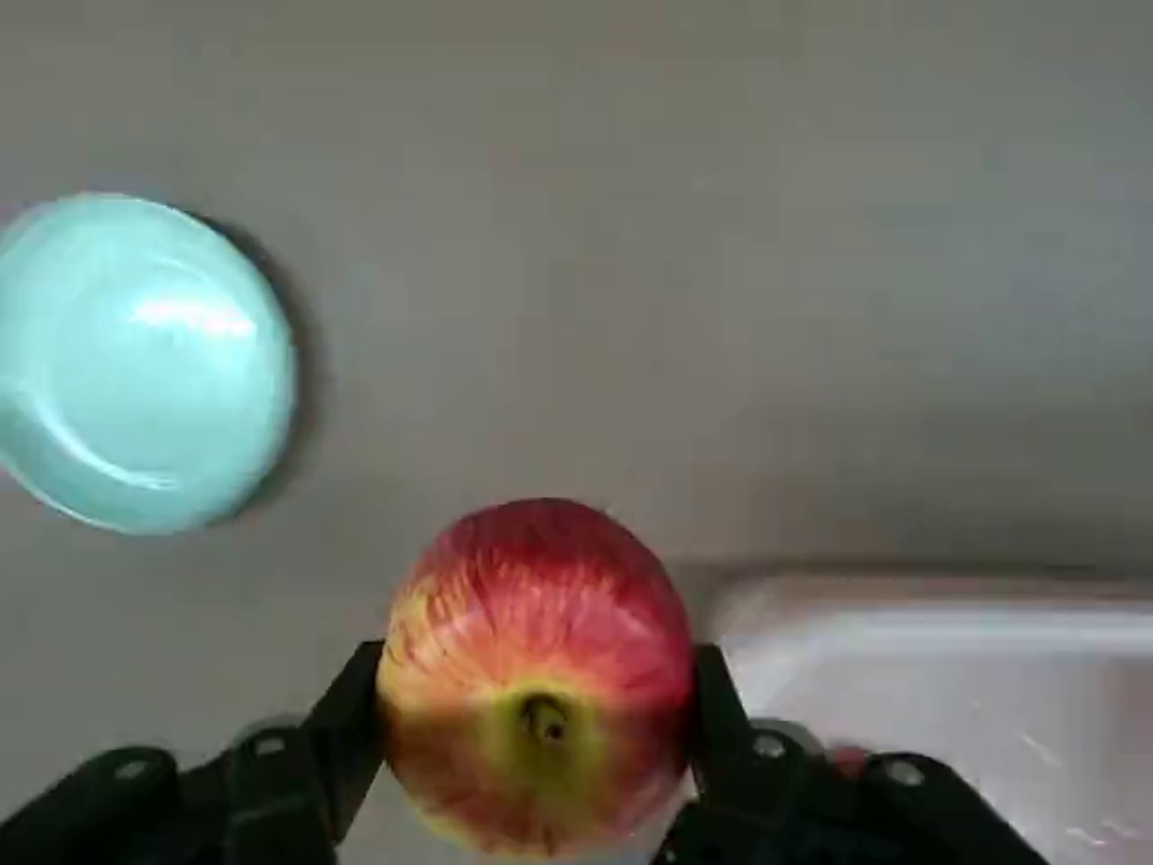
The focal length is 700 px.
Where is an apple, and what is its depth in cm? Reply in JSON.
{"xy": [534, 676], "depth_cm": 12.3}
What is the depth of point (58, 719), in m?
0.470
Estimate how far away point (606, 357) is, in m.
0.422
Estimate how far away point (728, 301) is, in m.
0.414
